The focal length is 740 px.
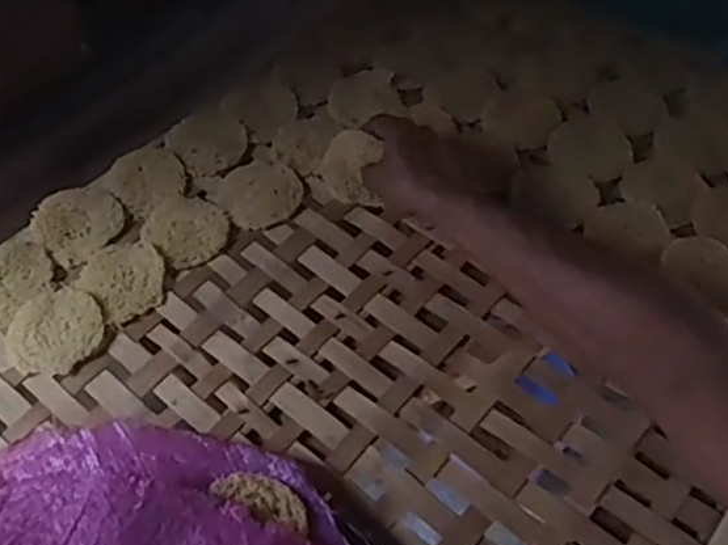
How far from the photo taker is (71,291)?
0.635 meters

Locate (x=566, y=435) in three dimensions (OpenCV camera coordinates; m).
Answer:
(0.150, 0.121, 0.552)

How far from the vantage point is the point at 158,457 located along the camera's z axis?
536 millimetres

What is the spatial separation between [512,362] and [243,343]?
21.9cm

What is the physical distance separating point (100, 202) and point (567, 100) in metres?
0.474

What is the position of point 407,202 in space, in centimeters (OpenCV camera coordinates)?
(3.6, -5.8, 60.8)

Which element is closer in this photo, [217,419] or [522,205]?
[217,419]

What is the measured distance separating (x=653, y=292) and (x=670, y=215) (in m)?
0.243

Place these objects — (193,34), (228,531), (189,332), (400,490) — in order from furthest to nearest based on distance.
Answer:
(193,34), (189,332), (400,490), (228,531)

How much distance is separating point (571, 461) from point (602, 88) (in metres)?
0.405

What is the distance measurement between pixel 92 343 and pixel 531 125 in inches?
18.07

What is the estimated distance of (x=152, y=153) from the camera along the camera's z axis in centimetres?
72.1

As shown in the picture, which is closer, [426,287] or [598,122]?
[426,287]

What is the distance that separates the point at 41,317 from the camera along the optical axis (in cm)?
62.5

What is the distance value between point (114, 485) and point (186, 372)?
115 millimetres

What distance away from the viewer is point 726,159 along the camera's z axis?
680 millimetres

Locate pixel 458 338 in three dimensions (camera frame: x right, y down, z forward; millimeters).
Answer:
(78, 54, 608)

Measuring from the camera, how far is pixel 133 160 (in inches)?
28.19

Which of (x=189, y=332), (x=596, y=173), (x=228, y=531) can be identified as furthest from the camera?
(x=596, y=173)

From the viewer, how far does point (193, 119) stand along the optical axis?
0.738 meters

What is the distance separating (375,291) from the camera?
2.095ft

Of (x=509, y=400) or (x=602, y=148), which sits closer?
(x=509, y=400)

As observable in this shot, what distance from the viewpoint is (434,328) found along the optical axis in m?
0.616
